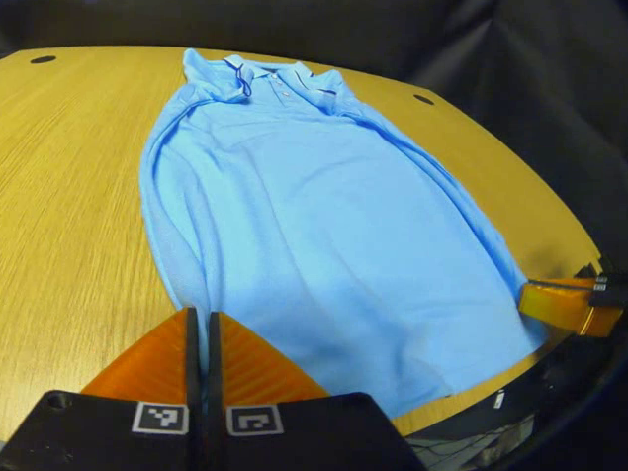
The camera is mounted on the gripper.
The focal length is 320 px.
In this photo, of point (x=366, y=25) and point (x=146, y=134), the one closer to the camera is point (x=146, y=134).
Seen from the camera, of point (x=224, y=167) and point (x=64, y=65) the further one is point (x=64, y=65).
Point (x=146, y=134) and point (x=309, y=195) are 0.16 m apart.
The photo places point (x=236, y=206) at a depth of 0.21 m.
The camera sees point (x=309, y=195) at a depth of 0.25 m.
